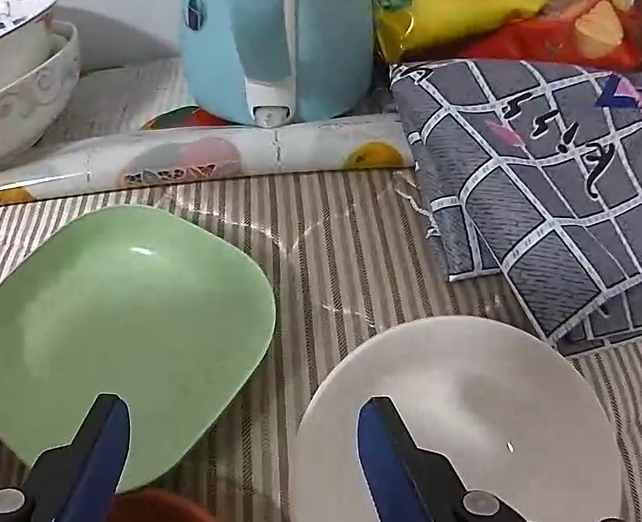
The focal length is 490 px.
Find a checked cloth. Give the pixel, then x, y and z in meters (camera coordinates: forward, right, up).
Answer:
(587,184), at (0.267, 0.164, 0.047)

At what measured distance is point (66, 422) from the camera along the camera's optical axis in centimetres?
20.7

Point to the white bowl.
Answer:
(459,472)

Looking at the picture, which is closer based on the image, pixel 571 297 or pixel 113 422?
pixel 113 422

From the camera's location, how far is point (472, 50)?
1.160ft

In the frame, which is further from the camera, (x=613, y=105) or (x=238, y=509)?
(x=613, y=105)

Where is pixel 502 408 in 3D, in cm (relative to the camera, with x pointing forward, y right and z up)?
(18.8, 7.7, -5.9)

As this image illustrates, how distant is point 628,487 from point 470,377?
0.388ft

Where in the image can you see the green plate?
[119,340]

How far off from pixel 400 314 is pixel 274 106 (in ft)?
0.52

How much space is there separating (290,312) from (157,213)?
89mm

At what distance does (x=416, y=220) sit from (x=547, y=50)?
17.4 centimetres

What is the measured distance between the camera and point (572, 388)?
0.17 m

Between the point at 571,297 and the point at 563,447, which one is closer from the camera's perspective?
the point at 563,447

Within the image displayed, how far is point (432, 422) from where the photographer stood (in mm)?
193

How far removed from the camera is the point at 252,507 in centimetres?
19.1

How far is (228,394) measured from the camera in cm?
20.1

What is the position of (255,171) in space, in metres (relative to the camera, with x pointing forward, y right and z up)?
(0.306, -0.041, 0.056)

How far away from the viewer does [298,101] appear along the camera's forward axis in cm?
31.7

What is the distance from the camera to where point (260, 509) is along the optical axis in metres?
0.19
